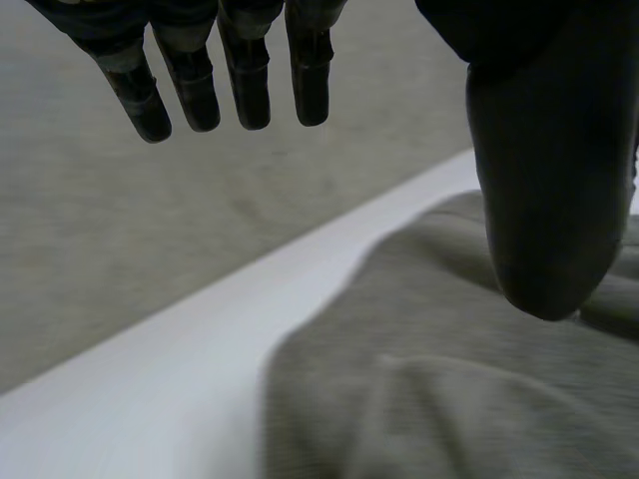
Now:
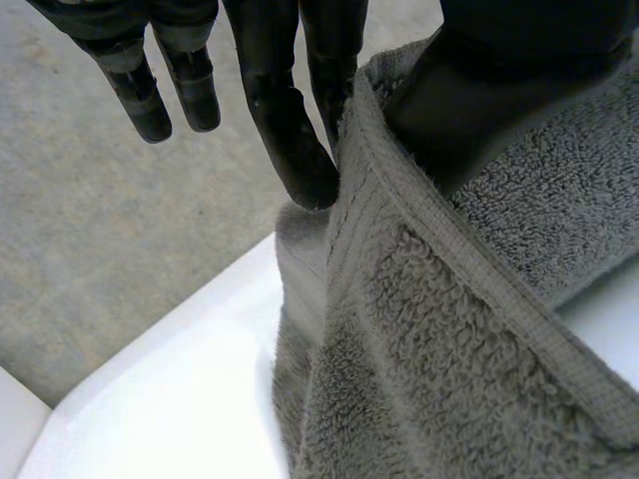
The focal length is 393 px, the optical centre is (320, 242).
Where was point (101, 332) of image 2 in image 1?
out of view
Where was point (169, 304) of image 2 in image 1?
[56, 358]
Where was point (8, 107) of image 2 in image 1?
out of view
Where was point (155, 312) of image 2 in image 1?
[38, 365]
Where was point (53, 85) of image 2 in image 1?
out of view
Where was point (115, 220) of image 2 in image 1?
[16, 263]
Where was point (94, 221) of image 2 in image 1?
out of view
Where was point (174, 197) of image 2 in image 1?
[88, 249]
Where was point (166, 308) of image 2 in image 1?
[52, 362]
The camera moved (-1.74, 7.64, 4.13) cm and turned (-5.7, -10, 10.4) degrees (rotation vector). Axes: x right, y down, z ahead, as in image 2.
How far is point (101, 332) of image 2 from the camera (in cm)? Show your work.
In image 1: out of view, so can't triangulate
Estimated depth ≈ 60.8 cm
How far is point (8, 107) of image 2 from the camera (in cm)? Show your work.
In image 1: out of view, so can't triangulate
Estimated depth ≈ 53.0 cm
